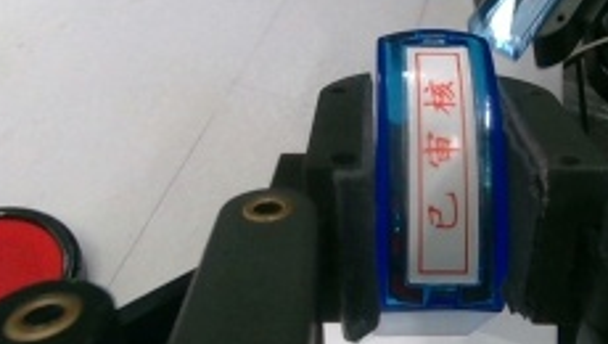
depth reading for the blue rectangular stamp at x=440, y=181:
3.8 inches
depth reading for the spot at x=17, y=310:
2.6 inches
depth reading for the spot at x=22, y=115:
12.5 inches
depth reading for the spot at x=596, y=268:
3.0 inches
